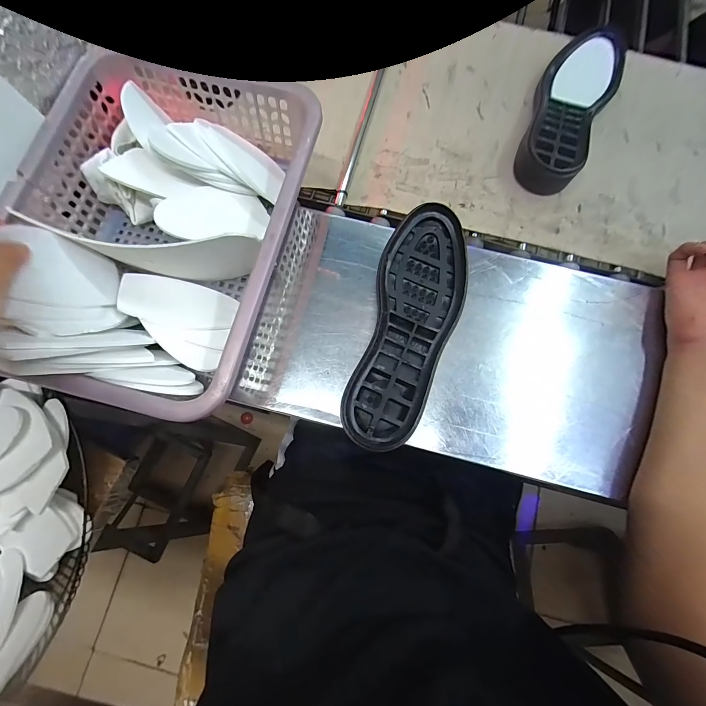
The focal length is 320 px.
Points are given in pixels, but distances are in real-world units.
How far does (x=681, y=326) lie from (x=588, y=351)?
7.7cm

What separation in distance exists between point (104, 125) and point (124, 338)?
23.8 centimetres

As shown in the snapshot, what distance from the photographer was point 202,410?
24.4 cm

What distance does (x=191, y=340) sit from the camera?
295 mm

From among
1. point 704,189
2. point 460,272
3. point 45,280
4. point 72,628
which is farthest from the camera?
point 72,628

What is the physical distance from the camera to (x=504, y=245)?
1.278 ft

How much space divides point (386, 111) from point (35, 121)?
0.378 m

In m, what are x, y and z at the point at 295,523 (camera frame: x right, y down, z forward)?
(-0.060, 0.176, 0.333)

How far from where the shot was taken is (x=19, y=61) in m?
0.272

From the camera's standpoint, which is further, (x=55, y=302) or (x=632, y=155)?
(x=632, y=155)

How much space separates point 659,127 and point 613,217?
0.475 feet

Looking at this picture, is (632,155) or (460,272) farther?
(632,155)

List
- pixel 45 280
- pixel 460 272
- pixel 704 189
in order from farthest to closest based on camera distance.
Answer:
pixel 704 189 → pixel 460 272 → pixel 45 280

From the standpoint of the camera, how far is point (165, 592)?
1.013 meters

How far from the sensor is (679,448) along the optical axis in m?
0.287

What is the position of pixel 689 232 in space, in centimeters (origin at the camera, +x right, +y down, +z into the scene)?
(40.3, -14.5, 38.7)

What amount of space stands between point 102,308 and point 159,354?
0.064m

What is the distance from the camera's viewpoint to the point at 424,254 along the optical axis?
1.146 feet

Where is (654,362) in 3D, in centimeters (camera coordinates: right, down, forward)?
(30.2, 1.0, 32.4)

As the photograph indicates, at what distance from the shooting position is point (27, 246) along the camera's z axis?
0.236 m

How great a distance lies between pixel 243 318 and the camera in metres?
0.260

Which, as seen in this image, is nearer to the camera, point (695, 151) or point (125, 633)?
point (695, 151)

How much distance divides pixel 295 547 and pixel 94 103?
0.481 metres
